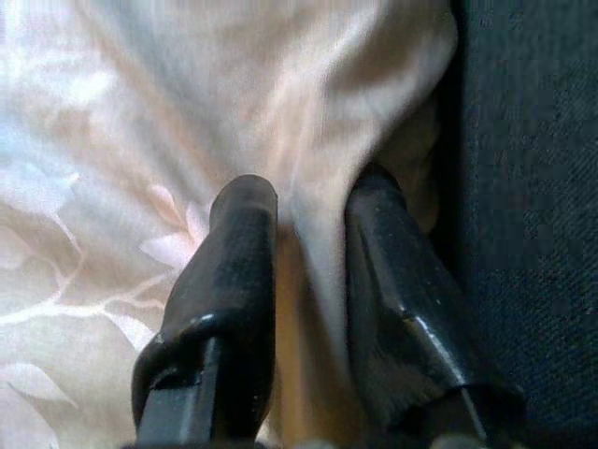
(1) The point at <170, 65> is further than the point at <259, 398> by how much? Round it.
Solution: 4 cm.
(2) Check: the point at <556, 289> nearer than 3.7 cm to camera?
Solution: No.
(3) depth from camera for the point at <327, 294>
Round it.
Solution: 8 cm.
